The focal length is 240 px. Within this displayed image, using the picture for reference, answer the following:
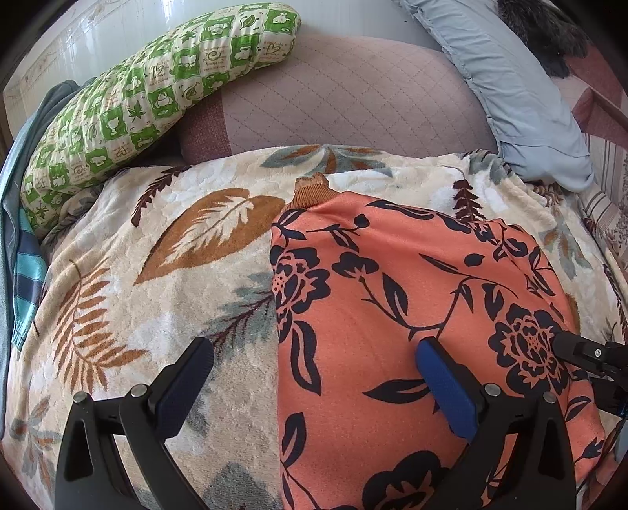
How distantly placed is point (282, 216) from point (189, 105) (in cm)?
23.4

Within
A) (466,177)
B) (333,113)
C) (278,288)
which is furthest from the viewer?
(333,113)

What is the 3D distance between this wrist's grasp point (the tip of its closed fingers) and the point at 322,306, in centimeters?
2.3

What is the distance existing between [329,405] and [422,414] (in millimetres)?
39

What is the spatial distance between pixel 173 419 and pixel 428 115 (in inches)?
17.59

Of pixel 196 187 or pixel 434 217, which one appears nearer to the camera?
pixel 434 217

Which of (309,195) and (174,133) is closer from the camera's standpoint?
(309,195)

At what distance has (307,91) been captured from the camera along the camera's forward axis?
27.0 centimetres

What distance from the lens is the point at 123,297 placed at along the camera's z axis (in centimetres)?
17.8

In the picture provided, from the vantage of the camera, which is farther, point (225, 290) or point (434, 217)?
point (225, 290)

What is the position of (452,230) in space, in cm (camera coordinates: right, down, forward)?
(10.3, -2.9, 15.6)

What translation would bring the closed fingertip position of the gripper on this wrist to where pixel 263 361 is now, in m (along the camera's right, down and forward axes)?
(-0.033, 0.026, 0.018)

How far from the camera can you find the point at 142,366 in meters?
0.141

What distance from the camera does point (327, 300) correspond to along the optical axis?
4.60 inches

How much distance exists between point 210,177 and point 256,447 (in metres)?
0.295

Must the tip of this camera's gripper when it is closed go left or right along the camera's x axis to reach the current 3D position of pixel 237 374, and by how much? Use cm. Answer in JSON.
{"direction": "left", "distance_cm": 5.0}

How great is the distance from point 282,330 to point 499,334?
12.0 cm

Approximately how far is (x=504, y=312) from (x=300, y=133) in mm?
328

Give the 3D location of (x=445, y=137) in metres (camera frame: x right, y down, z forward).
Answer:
(0.225, -0.226, 0.319)

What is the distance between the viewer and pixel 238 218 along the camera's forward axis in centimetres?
23.7

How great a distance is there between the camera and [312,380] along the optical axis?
94mm

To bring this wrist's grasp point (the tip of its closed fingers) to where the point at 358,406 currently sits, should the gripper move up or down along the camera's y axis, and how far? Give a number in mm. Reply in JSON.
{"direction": "down", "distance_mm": 19}

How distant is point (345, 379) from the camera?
0.300 feet

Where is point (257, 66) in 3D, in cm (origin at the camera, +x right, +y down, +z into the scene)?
(-7.4, -27.0, 22.9)

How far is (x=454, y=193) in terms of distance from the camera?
23.5cm

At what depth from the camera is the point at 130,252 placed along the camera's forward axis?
8.22 inches

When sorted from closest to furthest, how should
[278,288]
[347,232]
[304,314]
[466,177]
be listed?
[304,314] → [278,288] → [347,232] → [466,177]
